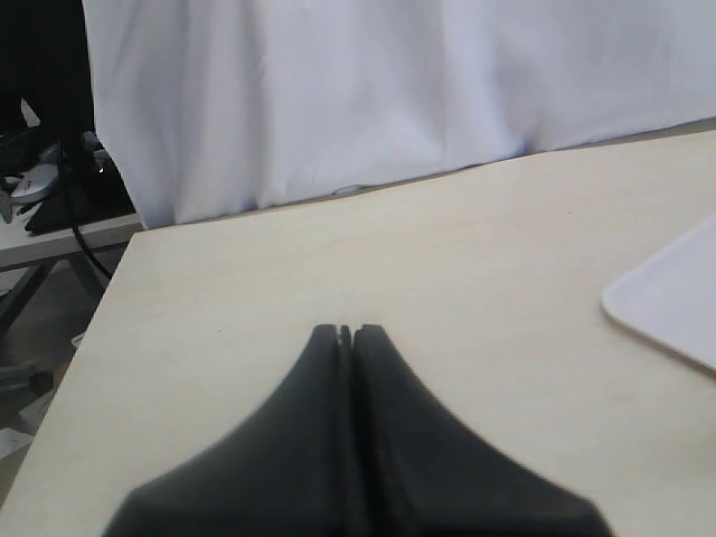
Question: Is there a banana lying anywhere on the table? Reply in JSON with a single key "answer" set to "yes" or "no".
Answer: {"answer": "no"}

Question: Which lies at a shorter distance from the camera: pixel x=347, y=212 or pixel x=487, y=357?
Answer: pixel x=487, y=357

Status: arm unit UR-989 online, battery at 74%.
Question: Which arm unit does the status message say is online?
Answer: The status message says arm unit UR-989 is online.

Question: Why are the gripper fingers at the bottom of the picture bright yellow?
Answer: The gripper fingers aren't yellow; they are black.

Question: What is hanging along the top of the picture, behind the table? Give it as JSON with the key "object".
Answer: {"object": "white curtain"}

